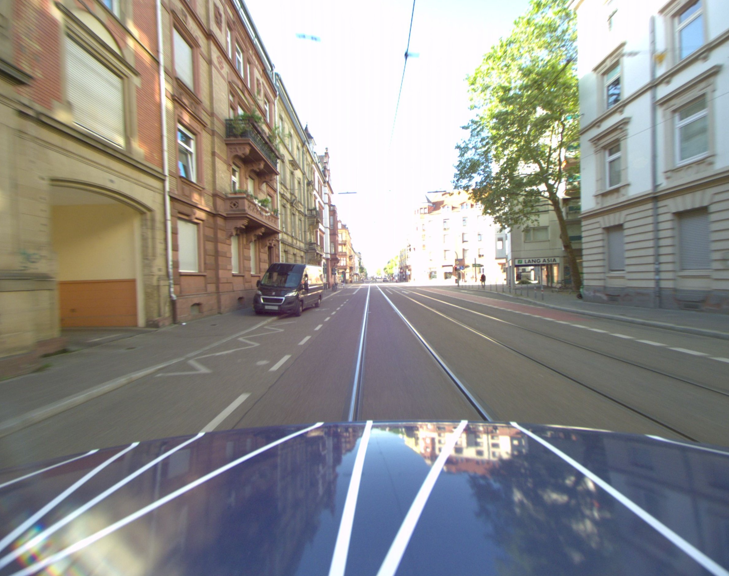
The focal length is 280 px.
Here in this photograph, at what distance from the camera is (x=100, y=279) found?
9363mm

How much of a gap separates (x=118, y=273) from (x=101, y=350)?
3279 millimetres

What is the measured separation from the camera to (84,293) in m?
9.39

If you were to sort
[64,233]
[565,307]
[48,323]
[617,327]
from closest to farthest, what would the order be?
[48,323]
[617,327]
[64,233]
[565,307]

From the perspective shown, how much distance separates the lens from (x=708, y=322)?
26.3ft

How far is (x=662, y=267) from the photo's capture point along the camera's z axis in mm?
10274

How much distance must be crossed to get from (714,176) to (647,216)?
224cm

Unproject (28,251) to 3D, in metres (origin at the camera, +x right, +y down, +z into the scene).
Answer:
(-6.91, -0.75, 5.89)

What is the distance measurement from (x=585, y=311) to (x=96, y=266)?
18.1 meters

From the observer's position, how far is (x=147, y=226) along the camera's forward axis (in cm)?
909

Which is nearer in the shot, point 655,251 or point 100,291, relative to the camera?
point 100,291

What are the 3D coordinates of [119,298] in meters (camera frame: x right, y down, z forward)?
(-8.04, 0.32, 9.36)

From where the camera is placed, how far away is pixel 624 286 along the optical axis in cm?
1201

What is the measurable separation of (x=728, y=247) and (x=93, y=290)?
789 inches

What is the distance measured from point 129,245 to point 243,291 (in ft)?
19.8

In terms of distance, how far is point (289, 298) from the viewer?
485 inches

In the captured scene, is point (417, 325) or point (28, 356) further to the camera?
point (417, 325)

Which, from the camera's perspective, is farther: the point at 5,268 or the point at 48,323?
the point at 48,323

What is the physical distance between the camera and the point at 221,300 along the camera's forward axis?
500 inches

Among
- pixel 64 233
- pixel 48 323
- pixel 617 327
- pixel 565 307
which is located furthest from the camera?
pixel 565 307

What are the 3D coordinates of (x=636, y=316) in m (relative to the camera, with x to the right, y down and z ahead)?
(9.54, 0.99, 9.63)

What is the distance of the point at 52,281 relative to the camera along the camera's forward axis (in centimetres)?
632

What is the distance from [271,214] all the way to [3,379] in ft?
43.3
